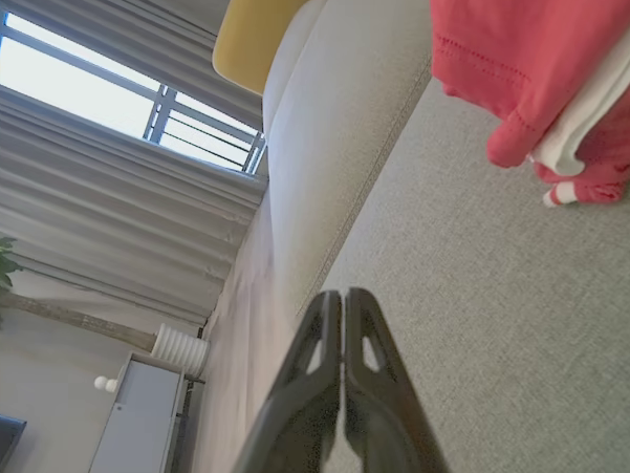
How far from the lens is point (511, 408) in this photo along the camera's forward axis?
0.583 feet

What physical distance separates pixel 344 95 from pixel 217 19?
3052 millimetres

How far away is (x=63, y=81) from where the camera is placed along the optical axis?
11.883ft

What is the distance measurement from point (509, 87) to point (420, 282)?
103 mm

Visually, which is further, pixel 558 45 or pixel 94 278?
pixel 94 278

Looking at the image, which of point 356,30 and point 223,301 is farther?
point 223,301

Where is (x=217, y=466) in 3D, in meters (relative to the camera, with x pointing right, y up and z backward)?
(-0.413, -0.970, -2.143)

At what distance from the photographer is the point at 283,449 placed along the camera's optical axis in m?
0.065

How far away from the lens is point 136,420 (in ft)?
8.872

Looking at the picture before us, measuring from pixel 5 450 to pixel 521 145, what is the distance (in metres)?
3.053

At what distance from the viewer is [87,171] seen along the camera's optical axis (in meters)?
3.769

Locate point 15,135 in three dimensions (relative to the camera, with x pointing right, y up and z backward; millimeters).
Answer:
(-2050, 686, -3631)

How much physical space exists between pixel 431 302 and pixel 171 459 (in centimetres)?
282.5

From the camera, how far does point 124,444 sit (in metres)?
2.536

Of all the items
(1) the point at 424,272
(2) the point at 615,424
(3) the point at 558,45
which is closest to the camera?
(2) the point at 615,424

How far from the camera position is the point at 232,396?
235.1 cm

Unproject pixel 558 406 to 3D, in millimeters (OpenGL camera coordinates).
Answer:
(79, -55, -161)

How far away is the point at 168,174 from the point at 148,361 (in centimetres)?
136.9

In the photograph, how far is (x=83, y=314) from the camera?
139.34 inches

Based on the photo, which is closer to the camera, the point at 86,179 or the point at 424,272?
the point at 424,272

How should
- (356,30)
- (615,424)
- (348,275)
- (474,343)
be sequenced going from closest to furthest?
1. (615,424)
2. (474,343)
3. (348,275)
4. (356,30)

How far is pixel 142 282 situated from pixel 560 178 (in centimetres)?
417.7

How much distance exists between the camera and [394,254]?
310 mm
